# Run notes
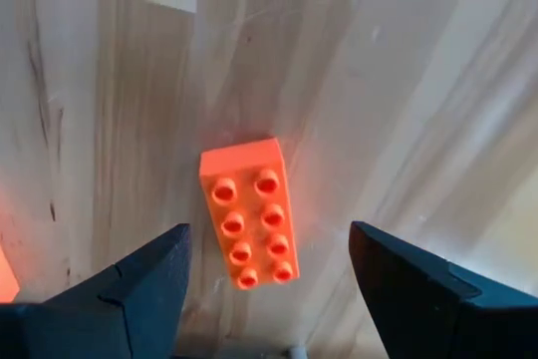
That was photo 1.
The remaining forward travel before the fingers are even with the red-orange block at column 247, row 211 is 0.4 inches.
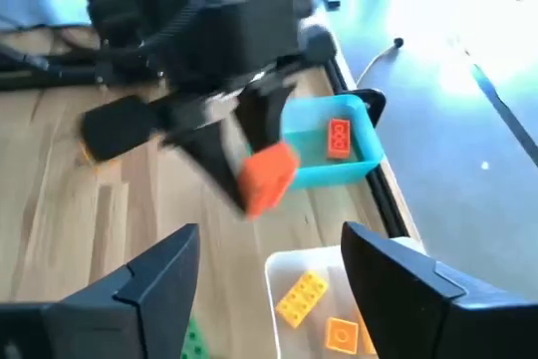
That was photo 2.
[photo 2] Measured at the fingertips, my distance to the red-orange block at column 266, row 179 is 4.7 inches.
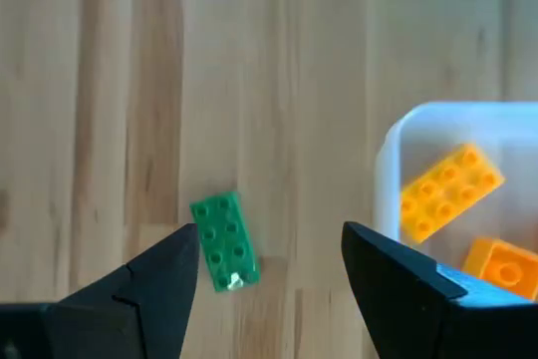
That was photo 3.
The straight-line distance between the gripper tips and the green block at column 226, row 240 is 4.4 inches.
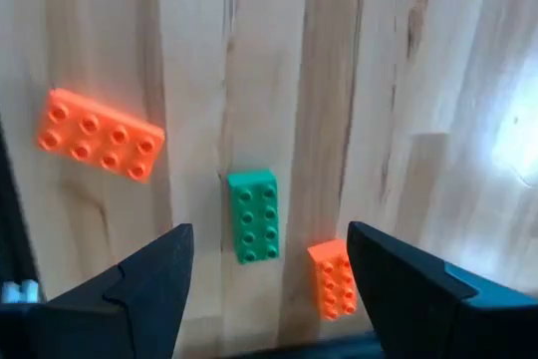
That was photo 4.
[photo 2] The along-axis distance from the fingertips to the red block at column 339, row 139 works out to 15.8 inches.
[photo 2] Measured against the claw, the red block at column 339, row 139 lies right.
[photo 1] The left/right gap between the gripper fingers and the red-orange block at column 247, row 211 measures 0.4 inches left.
